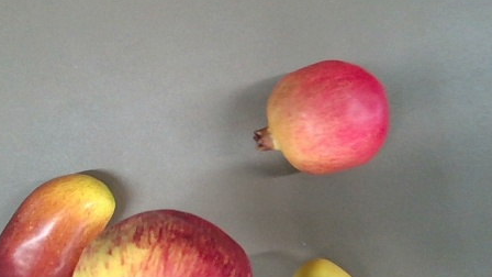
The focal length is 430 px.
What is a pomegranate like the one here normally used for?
A pomegranate is normally eaten for its seeds or pressed for juice.
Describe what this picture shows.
A pink pomegranate sits on a plain grey surface, with red and yellow fruits partly in view along the bottom edge.
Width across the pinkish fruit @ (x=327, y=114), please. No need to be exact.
About 8 cm.
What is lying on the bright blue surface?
The surface is grey, not bright blue, and several fruits are lying on it.
